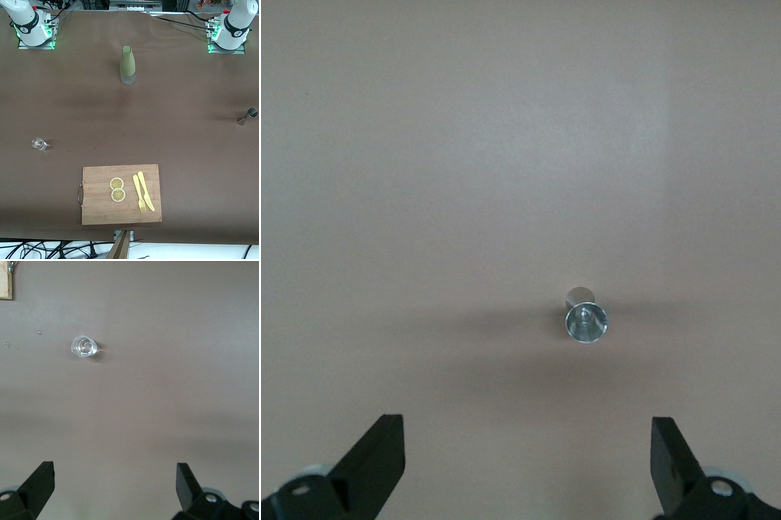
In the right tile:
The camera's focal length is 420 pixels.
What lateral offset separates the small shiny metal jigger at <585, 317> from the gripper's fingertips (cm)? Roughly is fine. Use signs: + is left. -4
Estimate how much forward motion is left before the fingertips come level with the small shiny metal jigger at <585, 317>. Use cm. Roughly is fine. 32
